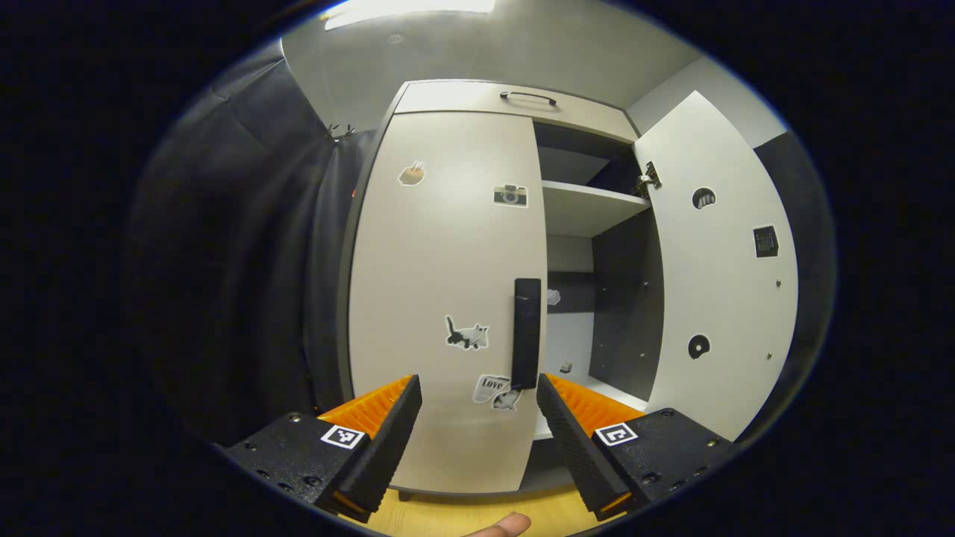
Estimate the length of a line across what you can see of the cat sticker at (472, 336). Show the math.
True size ~ 5.1 cm
Endpoints: (447, 330), (489, 341)
Apparent size = sqrt((489 - 447)**2 + (341 - 330)**2) = 43 px
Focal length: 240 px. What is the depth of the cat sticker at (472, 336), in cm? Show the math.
Depth = focal length * true size / apparent size = 240 * 5.1 / 43 = 28.5 cm
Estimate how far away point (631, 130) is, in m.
0.35
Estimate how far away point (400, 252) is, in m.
0.28
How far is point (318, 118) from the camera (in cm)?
57.5
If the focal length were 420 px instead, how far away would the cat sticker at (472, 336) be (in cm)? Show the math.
Depth = focal length * true size / apparent size = 420 * 5.1 / 43 = 49.8 cm
